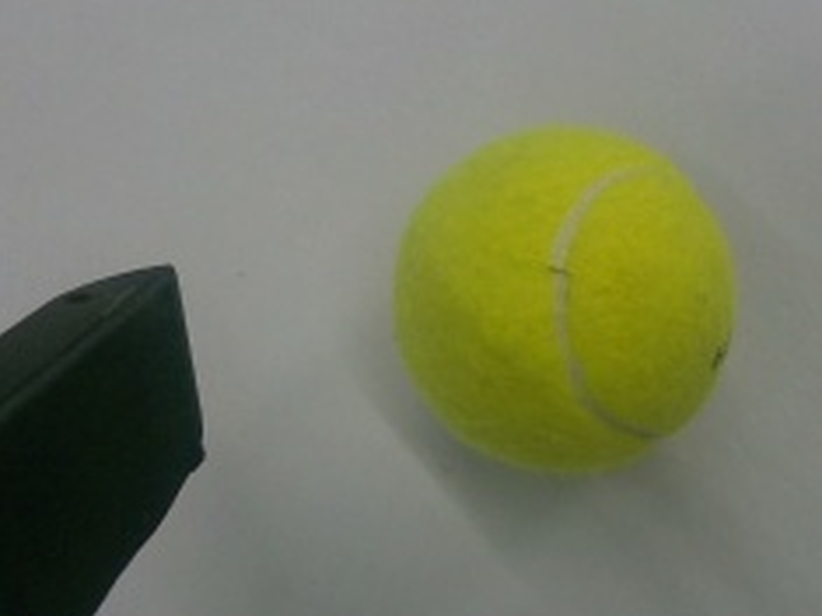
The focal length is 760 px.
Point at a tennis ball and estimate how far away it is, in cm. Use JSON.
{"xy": [564, 267], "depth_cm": 12.0}
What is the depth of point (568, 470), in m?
0.137
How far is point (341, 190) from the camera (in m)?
0.198
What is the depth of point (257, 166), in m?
0.202
